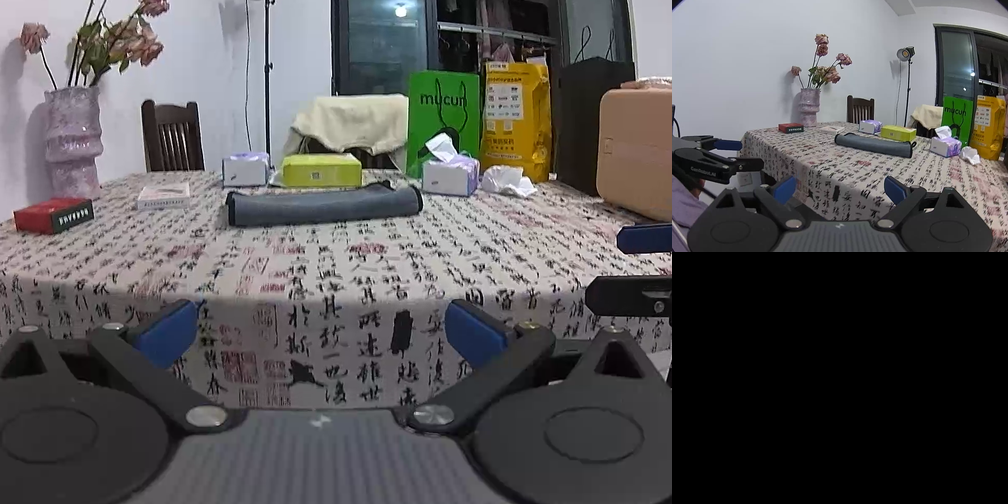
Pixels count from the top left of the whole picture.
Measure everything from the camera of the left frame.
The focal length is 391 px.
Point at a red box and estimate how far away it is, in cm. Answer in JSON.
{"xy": [54, 215], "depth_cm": 48.3}
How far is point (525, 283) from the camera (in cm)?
33.6
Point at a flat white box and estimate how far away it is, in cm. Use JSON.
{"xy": [164, 196], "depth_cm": 64.7}
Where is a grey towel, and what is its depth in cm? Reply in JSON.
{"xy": [322, 209], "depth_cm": 55.4}
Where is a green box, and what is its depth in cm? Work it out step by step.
Position in the image: (322, 171)
Edges: (278, 171), (361, 171)
Size in pixels = 361 - 278 = 83 px
Real size ≈ 17.5 cm
Depth = focal length × real size / size in pixels = 391 × 17.5 / 83 = 82.4 cm
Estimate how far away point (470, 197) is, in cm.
71.5
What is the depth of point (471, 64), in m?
3.237
